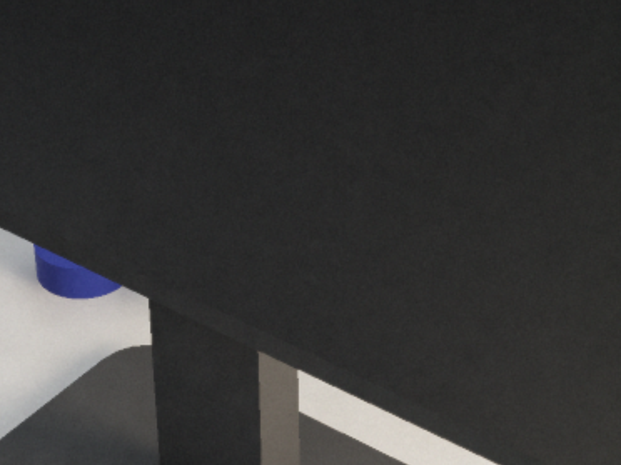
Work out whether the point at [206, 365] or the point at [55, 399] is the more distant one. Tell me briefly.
Probably the point at [55, 399].
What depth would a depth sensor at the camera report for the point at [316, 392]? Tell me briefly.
Looks like 33.8 in.
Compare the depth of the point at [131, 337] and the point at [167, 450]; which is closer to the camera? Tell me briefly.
It looks like the point at [167, 450] is nearer.
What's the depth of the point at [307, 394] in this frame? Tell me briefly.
33.8 in.
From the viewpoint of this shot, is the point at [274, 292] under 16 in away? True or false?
False.
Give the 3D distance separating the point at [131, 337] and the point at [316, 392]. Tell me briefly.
It comes to 3.9 in.
